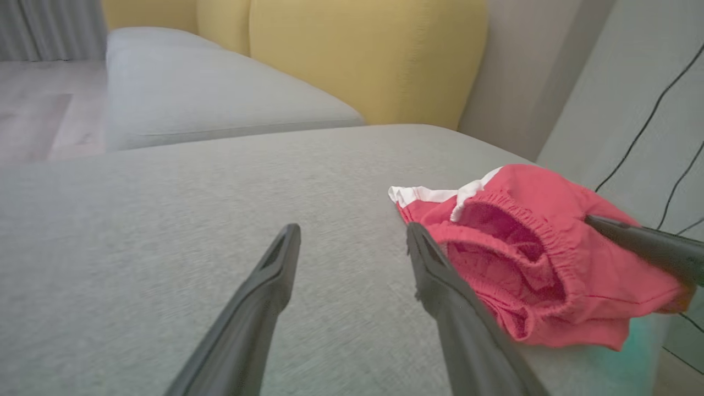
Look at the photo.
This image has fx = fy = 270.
quick check: the yellow backrest at pixel (357,54) or the garment at pixel (528,258) closer to cam? the garment
How far does the camera sit from the spot at (625,240)? Answer in cm. 18.9 centimeters
At what distance from the camera does the spot at (328,347) appear? Answer in cm. 14.4 centimeters
